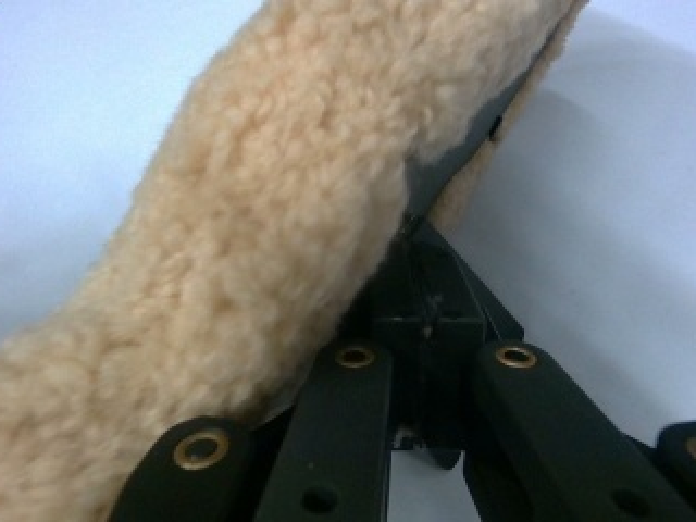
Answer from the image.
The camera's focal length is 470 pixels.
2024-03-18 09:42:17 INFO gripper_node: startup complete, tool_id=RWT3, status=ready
Question: Looking at this photo, what's the depth of the spot at <270, 440>? In cm, please.
Answer: 6.6 cm

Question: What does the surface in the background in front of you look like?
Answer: It is a plain, smooth, whitish surface with a slight blue tint.

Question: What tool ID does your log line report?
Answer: RWT3

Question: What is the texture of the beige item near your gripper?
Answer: Fluffy, with small woolly curls

Question: what is distance of the spot at <81, 342> to the camera
In cm, please.
Answer: 7.2 cm

Question: How much more distant than the fleece near <259, 283> is the spot at <120, 70>? In cm, please.
Answer: 20.3 cm

Question: Where along the depth axis is the spot at <11, 262>, counting from the camera? In cm, please.
Answer: 22.1 cm

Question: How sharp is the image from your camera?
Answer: Slightly soft and grainy

